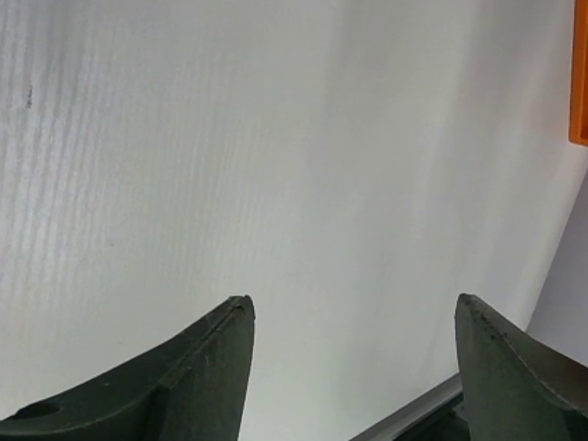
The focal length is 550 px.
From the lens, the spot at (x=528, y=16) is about 43.8 cm away.
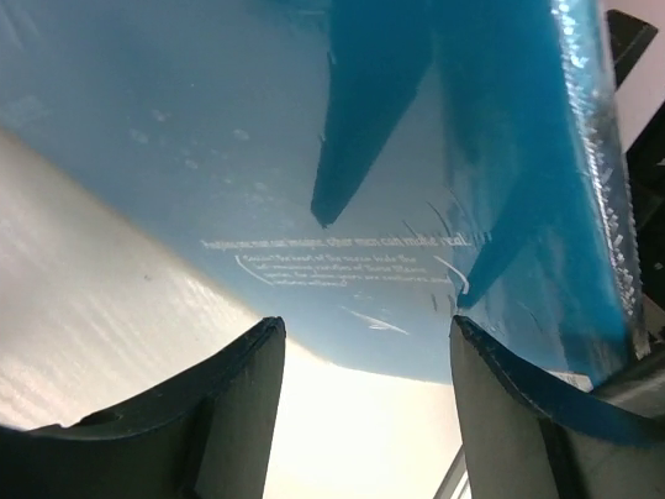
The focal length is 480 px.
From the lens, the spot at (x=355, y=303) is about 17.6 cm away.
